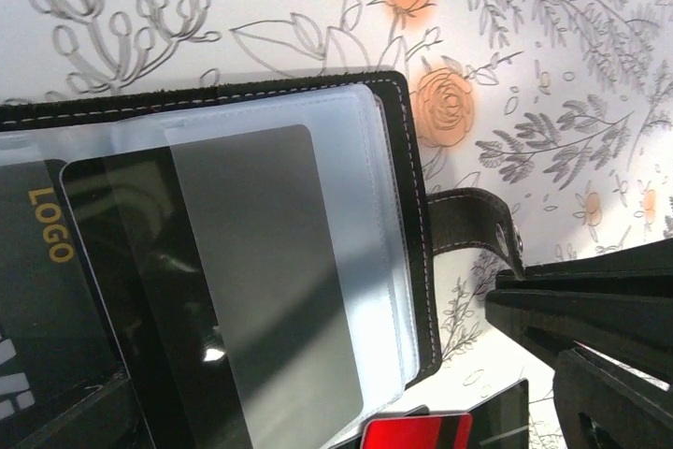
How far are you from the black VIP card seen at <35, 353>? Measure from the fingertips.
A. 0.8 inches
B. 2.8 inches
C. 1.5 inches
B
